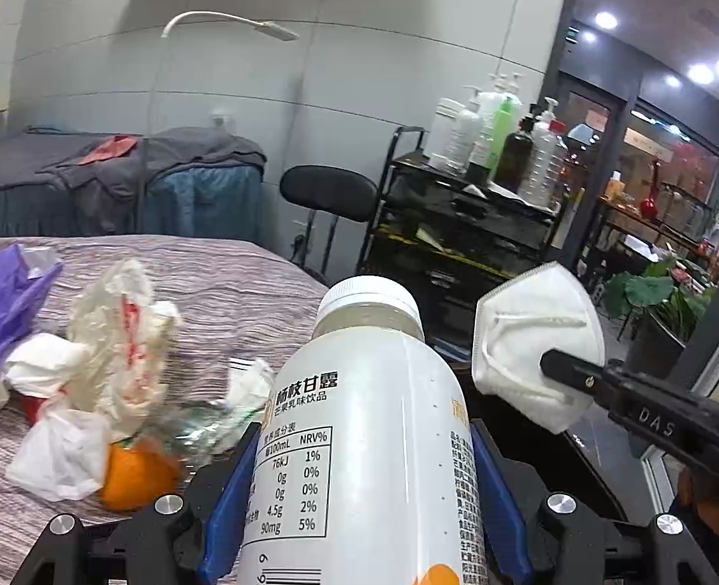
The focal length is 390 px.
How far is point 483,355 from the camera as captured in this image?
0.829 feet

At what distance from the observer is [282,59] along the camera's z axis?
1.15m

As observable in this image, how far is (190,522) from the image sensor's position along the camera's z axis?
68 millimetres

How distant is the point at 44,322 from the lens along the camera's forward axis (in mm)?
279

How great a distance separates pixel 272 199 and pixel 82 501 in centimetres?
125.8

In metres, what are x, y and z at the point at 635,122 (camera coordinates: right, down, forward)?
(2.962, -1.941, 3.198)

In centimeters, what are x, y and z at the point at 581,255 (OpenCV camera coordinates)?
(243.9, -45.5, 382.0)

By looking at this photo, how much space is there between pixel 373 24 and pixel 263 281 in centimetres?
105.5

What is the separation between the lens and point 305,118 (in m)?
1.21

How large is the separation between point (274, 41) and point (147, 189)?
2.508 ft

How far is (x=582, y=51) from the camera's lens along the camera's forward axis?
3.06 metres

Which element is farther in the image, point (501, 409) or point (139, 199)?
point (139, 199)

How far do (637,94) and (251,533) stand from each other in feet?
15.51

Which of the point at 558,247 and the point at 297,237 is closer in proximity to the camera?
the point at 297,237

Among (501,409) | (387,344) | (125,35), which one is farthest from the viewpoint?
(125,35)

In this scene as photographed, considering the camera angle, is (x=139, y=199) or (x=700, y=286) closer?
(x=139, y=199)

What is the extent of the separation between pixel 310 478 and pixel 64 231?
941 millimetres

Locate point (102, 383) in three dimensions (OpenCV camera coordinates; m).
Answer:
(-0.191, 0.063, 0.239)

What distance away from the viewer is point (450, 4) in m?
0.93

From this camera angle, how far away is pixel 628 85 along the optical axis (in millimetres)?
3000

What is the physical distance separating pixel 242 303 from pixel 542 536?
329mm

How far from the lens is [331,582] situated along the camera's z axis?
0.06 metres

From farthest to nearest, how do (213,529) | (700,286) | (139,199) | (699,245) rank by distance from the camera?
(699,245), (700,286), (139,199), (213,529)
